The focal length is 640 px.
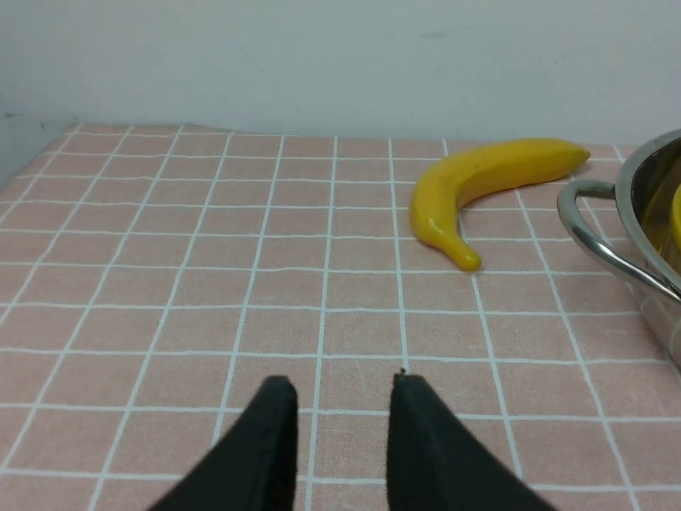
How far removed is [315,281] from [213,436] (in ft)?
0.403

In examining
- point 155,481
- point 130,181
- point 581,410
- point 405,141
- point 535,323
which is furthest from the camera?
point 405,141

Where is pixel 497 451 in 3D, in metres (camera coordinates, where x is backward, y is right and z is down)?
(-0.290, 0.071, 0.088)

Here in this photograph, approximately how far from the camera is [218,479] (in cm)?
7.9

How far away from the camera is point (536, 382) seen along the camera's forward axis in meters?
0.323

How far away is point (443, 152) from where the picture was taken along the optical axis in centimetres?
53.0

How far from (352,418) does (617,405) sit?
128 mm

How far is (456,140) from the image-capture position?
55.0 centimetres

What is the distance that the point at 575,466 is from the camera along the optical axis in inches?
11.17

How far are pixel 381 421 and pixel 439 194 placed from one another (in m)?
0.182

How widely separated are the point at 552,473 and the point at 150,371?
199 millimetres

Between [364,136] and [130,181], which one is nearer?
[130,181]

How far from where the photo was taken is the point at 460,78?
53.2 centimetres

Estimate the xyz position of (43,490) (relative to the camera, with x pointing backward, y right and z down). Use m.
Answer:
(-0.272, -0.127, 0.100)

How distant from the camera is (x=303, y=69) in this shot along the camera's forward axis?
1.742 ft

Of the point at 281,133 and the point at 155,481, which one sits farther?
the point at 281,133

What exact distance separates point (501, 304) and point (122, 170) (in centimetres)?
30.5

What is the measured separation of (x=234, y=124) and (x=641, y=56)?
33.9 cm

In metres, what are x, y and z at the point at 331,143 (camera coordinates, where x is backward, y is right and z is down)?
(-0.541, -0.008, -0.095)

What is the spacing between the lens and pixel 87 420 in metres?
0.302

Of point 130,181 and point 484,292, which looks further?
point 130,181

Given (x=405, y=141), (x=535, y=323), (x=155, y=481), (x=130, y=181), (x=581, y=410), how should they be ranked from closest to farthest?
(x=155, y=481), (x=581, y=410), (x=535, y=323), (x=130, y=181), (x=405, y=141)

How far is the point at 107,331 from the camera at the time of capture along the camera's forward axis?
13.83 inches
